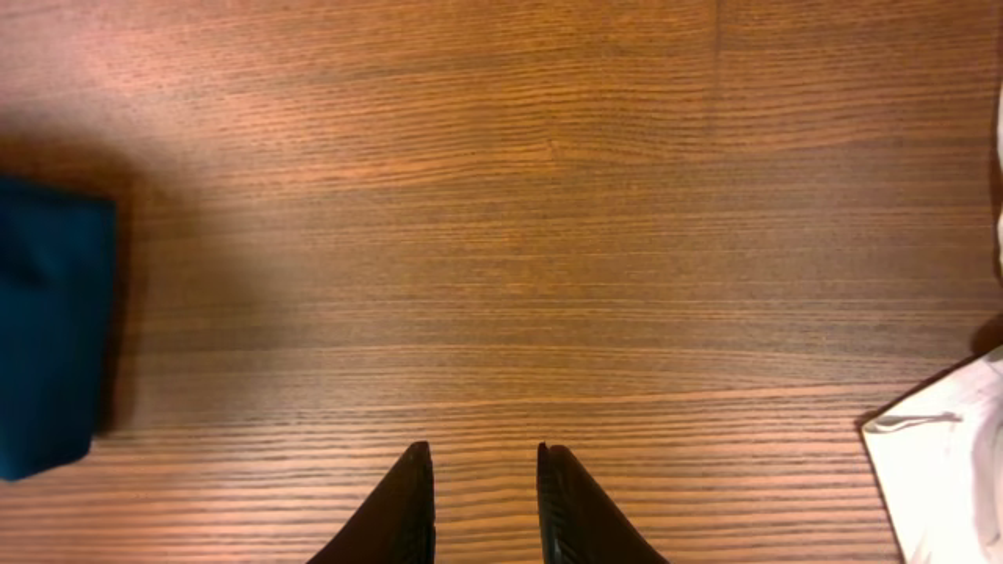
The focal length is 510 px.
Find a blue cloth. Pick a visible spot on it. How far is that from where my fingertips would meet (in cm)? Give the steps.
Where the fingertips would meet: at (495, 467), depth ≈ 9.5 cm
Blue cloth: at (57, 224), depth ≈ 24.8 cm
Ahead = object depth - fingertip depth = 24.8 - 9.5 = 15.3 cm
Right of the fingertips ≈ -21.6 cm
Down from the fingertips ≈ -6.2 cm
Total distance = √(ahead² + right² + down²) = √(15.3² + (-21.6)² + (-6.2)²) = 27.2 cm
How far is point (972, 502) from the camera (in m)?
0.263
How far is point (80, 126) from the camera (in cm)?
25.8
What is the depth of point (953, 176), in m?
0.231
